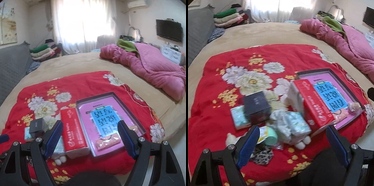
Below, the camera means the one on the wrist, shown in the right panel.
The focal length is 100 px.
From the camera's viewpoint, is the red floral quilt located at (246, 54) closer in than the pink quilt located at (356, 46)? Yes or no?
Yes.
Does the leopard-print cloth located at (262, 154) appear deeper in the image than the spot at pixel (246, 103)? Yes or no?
No.
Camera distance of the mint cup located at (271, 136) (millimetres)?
249 mm.
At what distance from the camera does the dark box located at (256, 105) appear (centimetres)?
29.0 cm.
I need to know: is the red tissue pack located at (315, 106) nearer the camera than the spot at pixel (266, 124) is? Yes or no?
Yes.
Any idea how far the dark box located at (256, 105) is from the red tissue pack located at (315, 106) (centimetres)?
17.3 cm.
